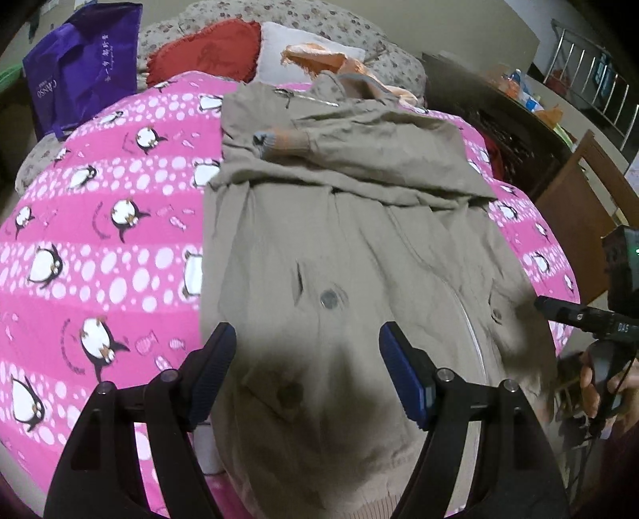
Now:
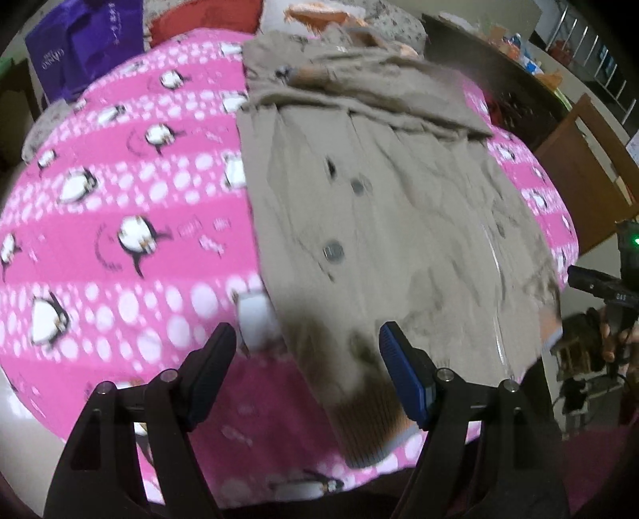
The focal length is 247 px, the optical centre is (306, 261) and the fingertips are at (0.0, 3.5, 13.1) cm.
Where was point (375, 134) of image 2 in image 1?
[361, 220]
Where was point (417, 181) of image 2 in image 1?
[405, 286]
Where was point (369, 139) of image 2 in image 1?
[353, 228]
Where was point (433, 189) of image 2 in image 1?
[422, 294]
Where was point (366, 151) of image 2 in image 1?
[347, 245]
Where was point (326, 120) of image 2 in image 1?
[304, 203]
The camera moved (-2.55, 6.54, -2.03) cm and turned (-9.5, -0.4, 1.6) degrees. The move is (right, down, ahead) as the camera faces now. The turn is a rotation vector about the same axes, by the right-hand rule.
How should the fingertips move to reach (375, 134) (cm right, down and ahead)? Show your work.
Match in image 1: (361, 220)
Lens distortion: too large to triangulate
Depth by eye ≈ 25.8 cm
Right of the camera ≈ 8.2 cm
Down from the camera ≈ -15.0 cm
Offset = (right, down, depth) - fingertips = (8.2, -15.0, 25.8) - (0.0, 3.5, 13.1) = (8.2, -18.5, 12.7) cm
Would the fingertips close on that exact spot? no
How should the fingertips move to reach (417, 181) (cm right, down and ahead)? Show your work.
Match in image 1: (405, 286)
Lens distortion: too large to triangulate
Depth by eye ≈ 22.7 cm
Right of the camera ≈ 11.5 cm
Down from the camera ≈ -8.2 cm
Offset = (right, down, depth) - fingertips = (11.5, -8.2, 22.7) - (0.0, 3.5, 13.1) = (11.5, -11.7, 9.6) cm
Would the fingertips close on that exact spot? no
